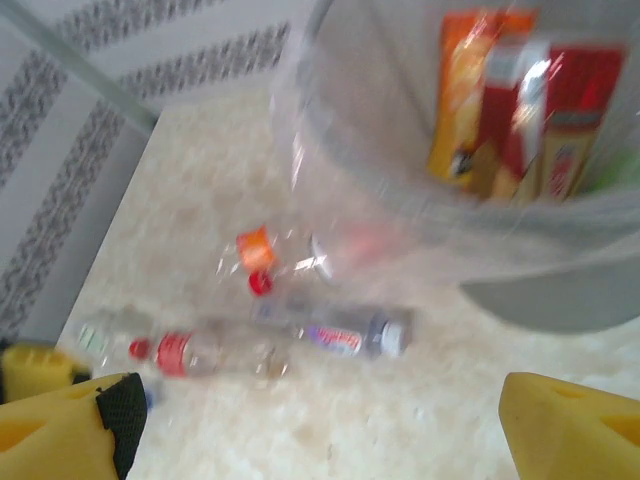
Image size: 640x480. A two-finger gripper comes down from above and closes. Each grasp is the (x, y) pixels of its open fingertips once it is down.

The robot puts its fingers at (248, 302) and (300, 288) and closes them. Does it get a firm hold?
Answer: No

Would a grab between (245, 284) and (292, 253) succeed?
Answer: Yes

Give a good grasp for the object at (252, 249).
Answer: [[240, 269], [293, 248]]

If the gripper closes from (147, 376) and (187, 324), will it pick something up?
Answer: No

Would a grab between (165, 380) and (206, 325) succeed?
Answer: Yes

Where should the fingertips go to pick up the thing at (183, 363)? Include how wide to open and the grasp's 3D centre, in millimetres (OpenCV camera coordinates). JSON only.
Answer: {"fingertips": [[177, 386], [198, 324]], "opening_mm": 80, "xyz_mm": [-171, 142, 507]}

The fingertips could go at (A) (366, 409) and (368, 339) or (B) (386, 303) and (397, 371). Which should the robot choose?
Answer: B

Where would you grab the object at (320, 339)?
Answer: [[359, 320], [360, 369]]

